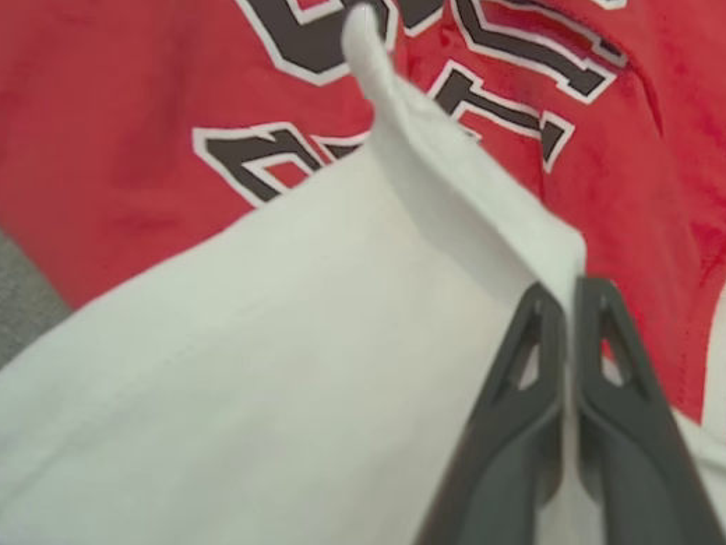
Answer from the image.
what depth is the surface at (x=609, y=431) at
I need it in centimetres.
7.3
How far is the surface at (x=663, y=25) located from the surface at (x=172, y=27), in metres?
0.135
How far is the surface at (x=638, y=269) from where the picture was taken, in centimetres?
13.8
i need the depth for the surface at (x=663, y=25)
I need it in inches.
7.6
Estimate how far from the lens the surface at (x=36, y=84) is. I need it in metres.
0.152
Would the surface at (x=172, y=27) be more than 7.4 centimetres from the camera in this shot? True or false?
true
